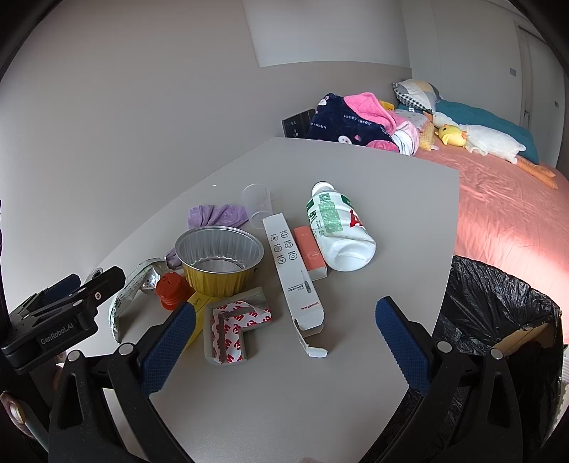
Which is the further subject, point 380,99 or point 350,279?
point 380,99

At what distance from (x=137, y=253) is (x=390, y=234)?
392 mm

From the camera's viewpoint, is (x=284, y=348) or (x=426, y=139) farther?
(x=426, y=139)

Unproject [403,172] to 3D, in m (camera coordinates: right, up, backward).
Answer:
(0.211, 0.122, -0.339)

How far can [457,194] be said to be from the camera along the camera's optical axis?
27.3 cm

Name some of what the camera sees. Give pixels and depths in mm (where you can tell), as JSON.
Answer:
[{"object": "long white box", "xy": [292, 270], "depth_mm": 202}, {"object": "white bottle", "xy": [338, 228], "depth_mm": 215}, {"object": "black bag", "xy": [498, 313]}, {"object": "bed", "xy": [504, 199]}, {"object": "small orange box", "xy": [313, 253], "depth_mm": 224}, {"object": "clear cup", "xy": [256, 204]}]

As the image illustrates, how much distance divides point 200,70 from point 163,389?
1.817 feet

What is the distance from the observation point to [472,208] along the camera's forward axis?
60.6cm

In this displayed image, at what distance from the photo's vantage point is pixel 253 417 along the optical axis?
0.432 feet

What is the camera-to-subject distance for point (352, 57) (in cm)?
74.0

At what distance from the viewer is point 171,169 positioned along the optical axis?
39.7 centimetres

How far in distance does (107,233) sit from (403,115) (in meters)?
1.722

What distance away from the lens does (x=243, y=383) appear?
0.156m

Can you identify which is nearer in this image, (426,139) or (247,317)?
(247,317)

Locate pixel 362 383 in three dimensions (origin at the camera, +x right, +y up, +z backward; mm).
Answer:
(61, -114, -139)

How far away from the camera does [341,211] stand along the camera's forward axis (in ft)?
0.759

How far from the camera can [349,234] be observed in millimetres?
208

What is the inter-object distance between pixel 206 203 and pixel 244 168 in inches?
5.27
